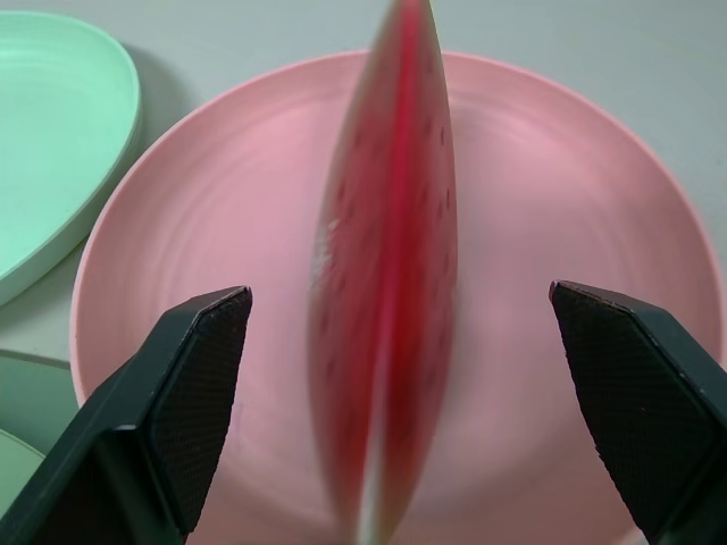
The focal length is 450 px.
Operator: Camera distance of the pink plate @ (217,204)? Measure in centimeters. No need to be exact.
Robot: ~18 centimeters
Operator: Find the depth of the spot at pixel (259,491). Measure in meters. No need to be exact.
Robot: ~0.13 meters
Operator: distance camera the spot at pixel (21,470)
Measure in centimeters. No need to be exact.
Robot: ~14 centimeters
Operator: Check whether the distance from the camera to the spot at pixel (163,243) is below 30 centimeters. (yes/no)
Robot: yes
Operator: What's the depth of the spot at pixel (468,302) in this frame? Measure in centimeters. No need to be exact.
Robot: ~16 centimeters
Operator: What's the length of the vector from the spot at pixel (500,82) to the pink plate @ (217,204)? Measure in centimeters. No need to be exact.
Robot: ~13 centimeters
